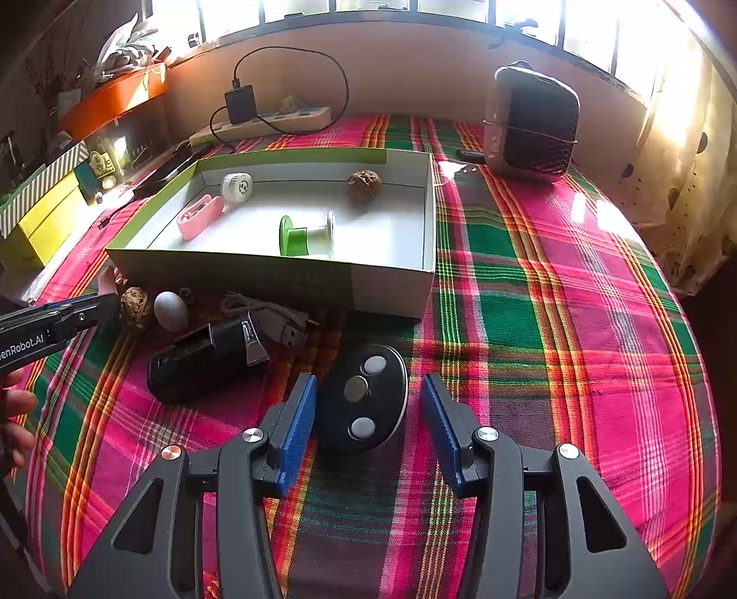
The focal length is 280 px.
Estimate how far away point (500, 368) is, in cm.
13.0
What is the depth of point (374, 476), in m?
0.101
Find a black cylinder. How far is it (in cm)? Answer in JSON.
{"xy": [203, 362], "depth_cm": 11.2}
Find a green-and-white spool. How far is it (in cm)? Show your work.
Position in the image: (307, 236)
Edges: (278, 235), (333, 235)
Apparent span = 333 − 278 = 55 px
Actual span ≈ 3.0 cm
Depth = focal length × actual span / apparent span = 280 × 3.0 / 55 = 15.3 cm
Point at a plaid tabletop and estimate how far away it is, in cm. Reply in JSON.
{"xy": [553, 323], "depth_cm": 14.6}
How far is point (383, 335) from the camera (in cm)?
14.2
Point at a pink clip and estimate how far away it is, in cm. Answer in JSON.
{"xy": [199, 222], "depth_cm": 19.8}
